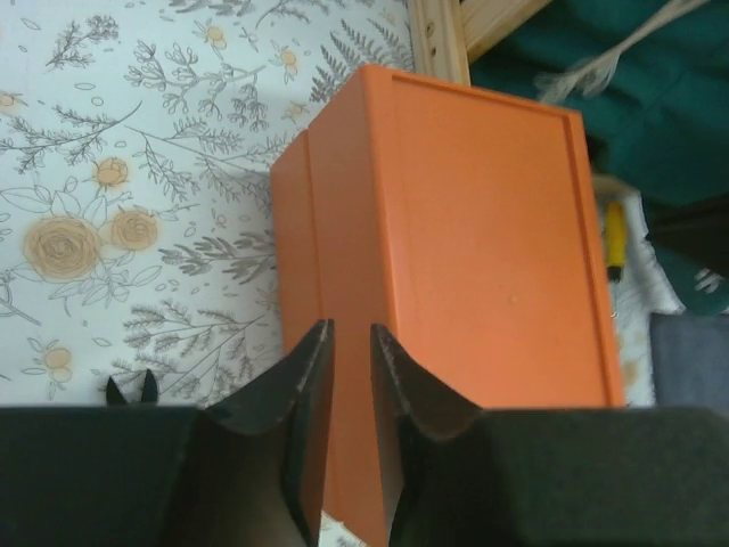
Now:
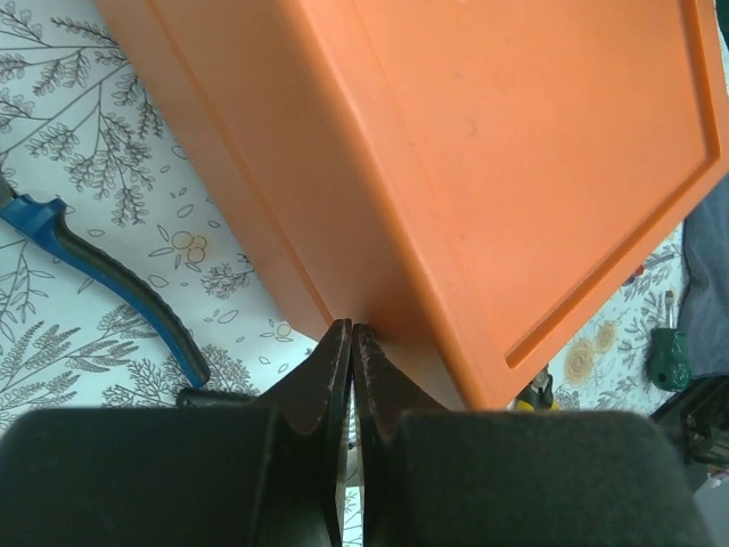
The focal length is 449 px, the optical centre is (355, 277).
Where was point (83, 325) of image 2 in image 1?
hidden
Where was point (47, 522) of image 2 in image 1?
on the gripper
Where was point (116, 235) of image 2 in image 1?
hidden
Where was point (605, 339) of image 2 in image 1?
hidden
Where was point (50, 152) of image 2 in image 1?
[184, 393]
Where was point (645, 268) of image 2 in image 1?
hidden
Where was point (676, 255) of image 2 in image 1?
hidden
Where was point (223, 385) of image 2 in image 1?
out of view
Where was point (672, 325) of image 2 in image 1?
hidden
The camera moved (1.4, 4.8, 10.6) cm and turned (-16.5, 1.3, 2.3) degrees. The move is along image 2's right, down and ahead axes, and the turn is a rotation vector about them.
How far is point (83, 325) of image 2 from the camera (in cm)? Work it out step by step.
Match in image 1: hidden, so can't triangulate
Estimated depth ~ 20.0 cm
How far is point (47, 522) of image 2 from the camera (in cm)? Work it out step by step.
Match in image 1: it moves with the camera, so can't triangulate
Estimated depth ~ 2.9 cm
